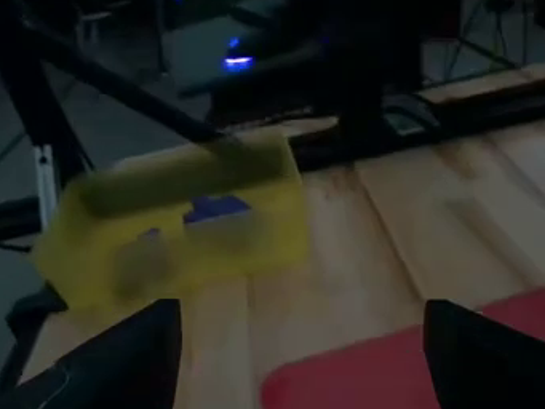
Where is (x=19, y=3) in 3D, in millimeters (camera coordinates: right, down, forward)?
(-256, -203, 525)

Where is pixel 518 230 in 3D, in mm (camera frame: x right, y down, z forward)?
(210, 23, 448)

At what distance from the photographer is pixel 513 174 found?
1.733 ft

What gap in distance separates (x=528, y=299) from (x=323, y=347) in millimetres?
145

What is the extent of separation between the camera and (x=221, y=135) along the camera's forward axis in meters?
0.607

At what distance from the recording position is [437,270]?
426 mm

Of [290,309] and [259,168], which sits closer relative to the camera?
[290,309]

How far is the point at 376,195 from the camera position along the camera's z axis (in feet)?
1.790

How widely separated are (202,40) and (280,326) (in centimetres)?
84.7

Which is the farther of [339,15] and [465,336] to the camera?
[339,15]

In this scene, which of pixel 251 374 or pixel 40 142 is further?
pixel 40 142

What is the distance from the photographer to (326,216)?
1.744 feet

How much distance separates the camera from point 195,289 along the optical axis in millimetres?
468

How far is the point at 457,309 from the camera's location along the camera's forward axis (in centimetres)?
10.0

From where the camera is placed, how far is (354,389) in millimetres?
327

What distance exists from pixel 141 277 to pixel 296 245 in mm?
143

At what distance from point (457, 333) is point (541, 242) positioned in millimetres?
388
